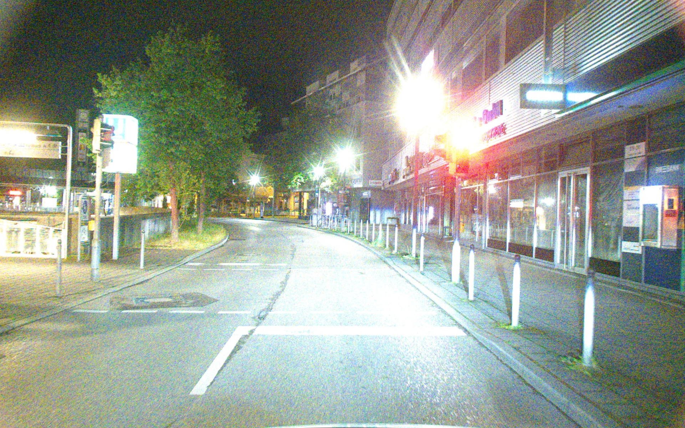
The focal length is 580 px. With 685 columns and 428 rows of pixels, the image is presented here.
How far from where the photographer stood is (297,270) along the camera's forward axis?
48.2 feet

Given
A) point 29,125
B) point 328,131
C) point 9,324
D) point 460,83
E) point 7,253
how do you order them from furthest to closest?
1. point 328,131
2. point 460,83
3. point 7,253
4. point 29,125
5. point 9,324

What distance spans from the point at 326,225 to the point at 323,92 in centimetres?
2797

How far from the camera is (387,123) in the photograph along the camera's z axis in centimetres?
4390

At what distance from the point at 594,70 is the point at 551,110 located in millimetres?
2015

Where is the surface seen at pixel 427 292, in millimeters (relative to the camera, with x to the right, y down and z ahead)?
(1477, 1456, 10708)

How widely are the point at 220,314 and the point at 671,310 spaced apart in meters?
6.82

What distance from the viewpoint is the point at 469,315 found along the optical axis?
8.30 m

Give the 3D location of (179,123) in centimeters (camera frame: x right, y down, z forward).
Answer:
(-619, -305, 2112)

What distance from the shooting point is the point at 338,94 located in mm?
62349

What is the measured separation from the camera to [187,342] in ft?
21.7

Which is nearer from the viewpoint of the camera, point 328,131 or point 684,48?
point 684,48

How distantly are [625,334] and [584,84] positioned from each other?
16.4 feet

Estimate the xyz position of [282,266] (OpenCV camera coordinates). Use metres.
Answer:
(-1.77, 1.43, 15.45)

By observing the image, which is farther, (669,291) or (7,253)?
(7,253)

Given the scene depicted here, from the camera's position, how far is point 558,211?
1521 cm

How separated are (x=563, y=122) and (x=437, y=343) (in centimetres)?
727

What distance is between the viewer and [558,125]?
12358mm

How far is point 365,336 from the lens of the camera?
22.9 ft

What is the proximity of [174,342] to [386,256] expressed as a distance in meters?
11.5

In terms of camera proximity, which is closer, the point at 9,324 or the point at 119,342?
the point at 119,342

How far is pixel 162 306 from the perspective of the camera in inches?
353

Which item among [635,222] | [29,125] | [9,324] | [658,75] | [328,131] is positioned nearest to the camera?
[9,324]
